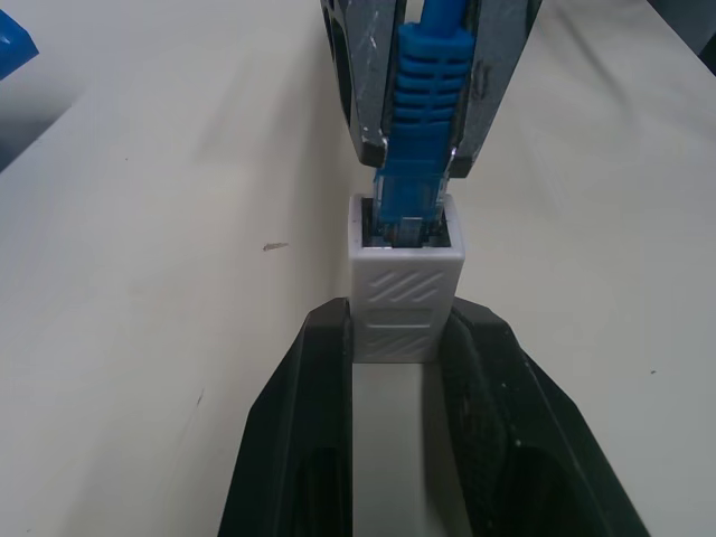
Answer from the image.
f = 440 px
1. How far is the spot at x=310, y=366 from me, looking through this camera?
around 68 mm
2. How far is the spot at x=433, y=238 from me, looking through this camera?
around 80 mm
3. How far is the white coupler at pixel x=401, y=295 from me, looking through this camera?
around 81 mm
4. How far is the spot at x=383, y=25 from me, looking through this camera?
around 60 mm
5. How far is the spot at x=556, y=162 from me, looking through this camera?
around 157 mm
